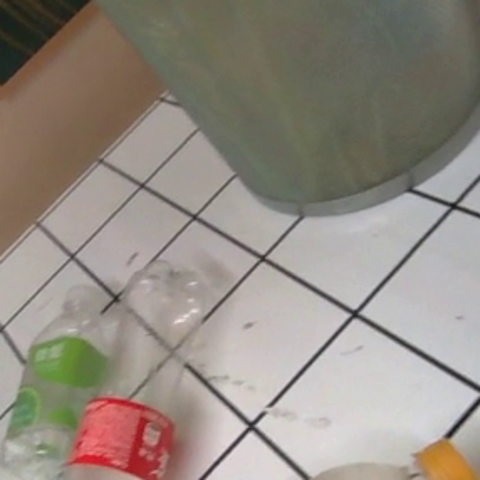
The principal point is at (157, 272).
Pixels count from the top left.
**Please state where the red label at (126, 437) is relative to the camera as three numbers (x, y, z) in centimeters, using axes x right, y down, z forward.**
(-1.9, 10.1, 40.6)

